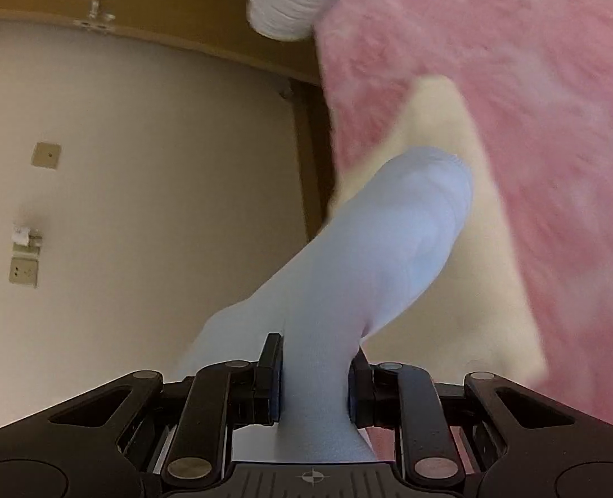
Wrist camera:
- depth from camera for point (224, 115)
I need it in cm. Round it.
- around 156 cm
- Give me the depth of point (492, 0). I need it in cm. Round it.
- around 40 cm
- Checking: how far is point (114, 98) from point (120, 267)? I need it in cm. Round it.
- around 63 cm
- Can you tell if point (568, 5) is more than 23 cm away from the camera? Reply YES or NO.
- YES
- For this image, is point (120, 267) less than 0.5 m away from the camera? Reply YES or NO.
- NO
